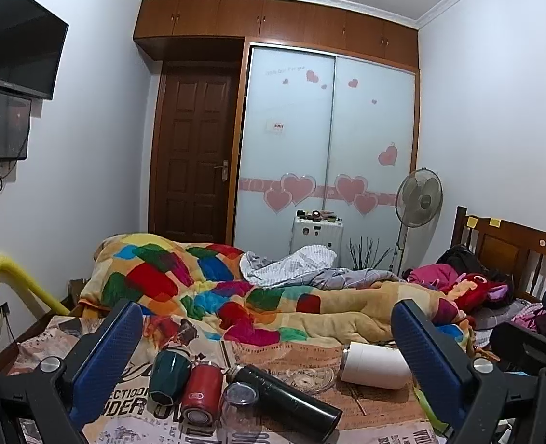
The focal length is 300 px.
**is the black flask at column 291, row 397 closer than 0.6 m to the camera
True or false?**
true

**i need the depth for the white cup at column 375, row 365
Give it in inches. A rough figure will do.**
I'd estimate 19 in.

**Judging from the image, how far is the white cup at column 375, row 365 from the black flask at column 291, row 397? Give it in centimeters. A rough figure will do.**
Best guess: 18 cm.

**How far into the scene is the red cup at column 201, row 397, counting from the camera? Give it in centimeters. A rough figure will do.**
It's 39 cm away.

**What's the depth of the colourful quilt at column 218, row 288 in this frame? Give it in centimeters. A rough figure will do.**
About 109 cm.

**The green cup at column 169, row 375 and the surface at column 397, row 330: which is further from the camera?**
Farther: the green cup at column 169, row 375

